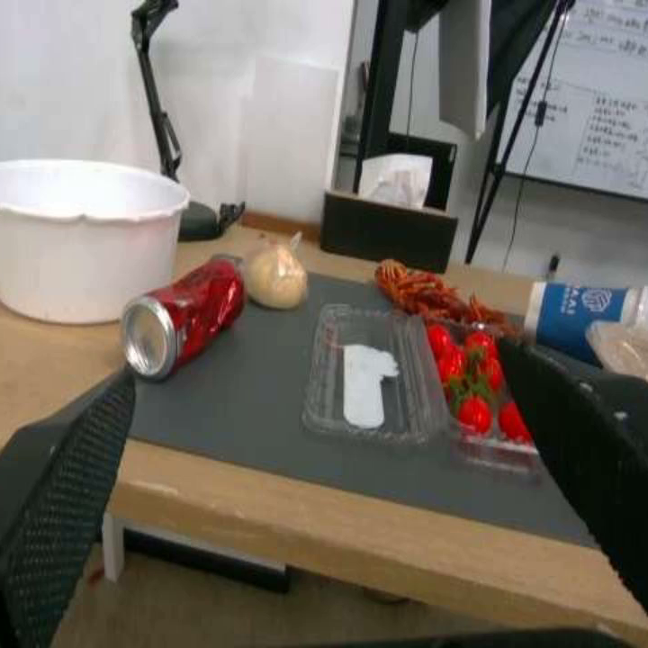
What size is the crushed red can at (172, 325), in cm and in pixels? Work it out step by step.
Real size ≈ 13.4 cm
Endpoints: (124, 351), (244, 289)
Size in the image = sqrt((244 - 124)^2 + (351 - 289)^2) = 135 px
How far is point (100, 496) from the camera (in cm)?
9.7
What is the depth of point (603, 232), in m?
2.650
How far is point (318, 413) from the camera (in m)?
0.363
